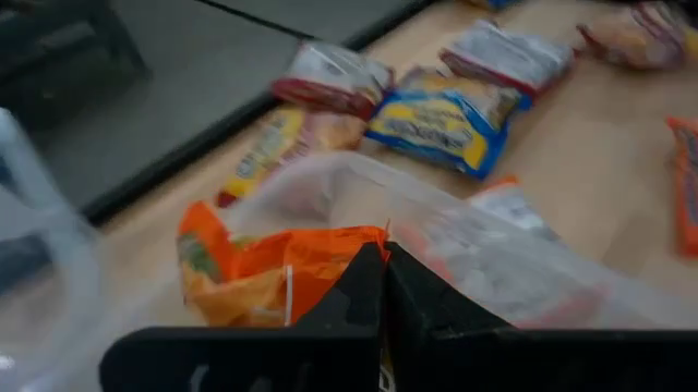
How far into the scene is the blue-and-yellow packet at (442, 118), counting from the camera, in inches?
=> 13.7 inches.
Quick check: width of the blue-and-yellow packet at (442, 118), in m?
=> 0.130 meters.
